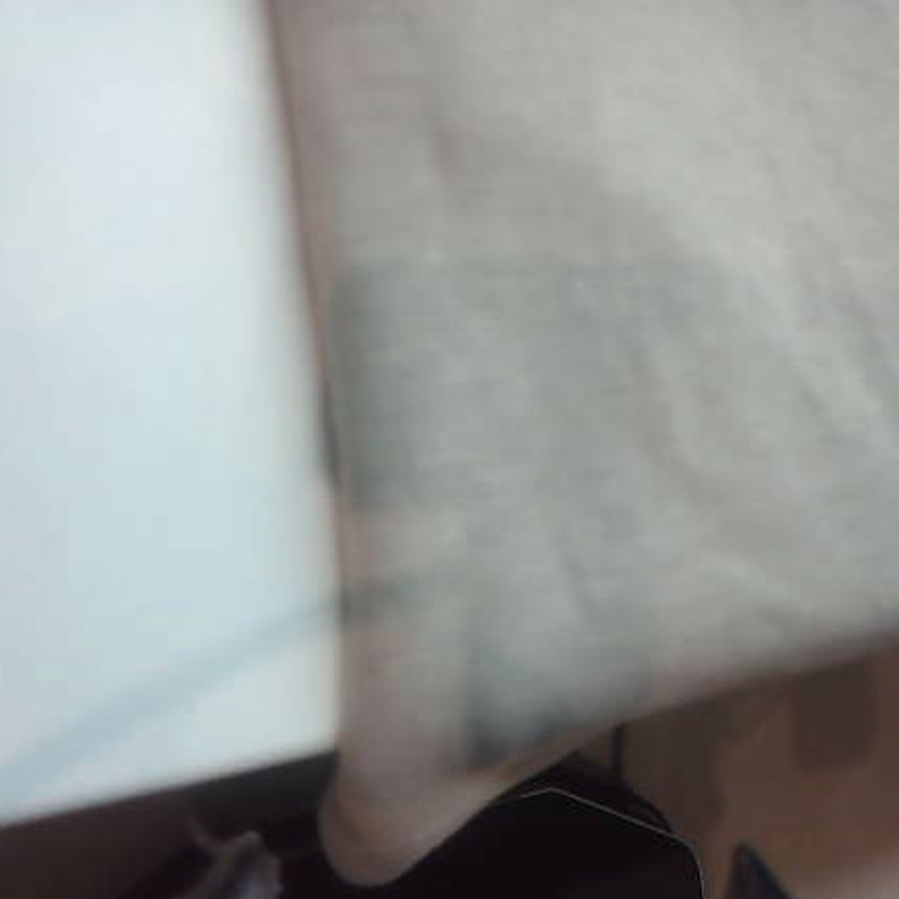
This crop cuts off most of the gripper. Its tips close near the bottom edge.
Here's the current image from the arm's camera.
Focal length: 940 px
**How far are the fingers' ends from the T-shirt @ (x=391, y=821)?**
1.8 centimeters

